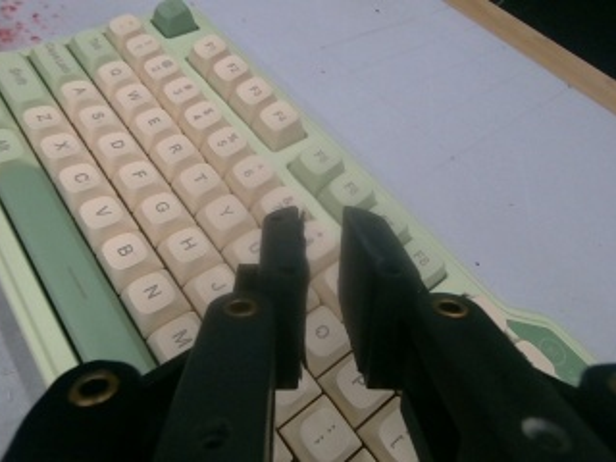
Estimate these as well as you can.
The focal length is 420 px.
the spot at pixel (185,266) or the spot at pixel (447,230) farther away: the spot at pixel (447,230)
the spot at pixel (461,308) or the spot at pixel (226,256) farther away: the spot at pixel (226,256)
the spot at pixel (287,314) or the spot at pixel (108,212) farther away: the spot at pixel (108,212)
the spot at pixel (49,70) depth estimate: 18.3cm
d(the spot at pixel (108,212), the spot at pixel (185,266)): 3.6cm
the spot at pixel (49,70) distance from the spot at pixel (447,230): 20.5cm
